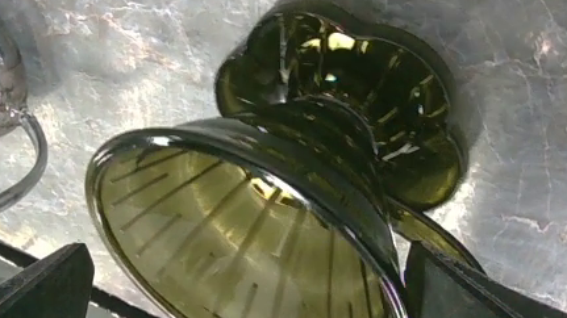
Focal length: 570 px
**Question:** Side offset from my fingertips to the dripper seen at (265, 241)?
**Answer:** 6 mm to the right.

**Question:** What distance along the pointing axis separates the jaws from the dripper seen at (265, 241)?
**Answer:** Approx. 23 mm.

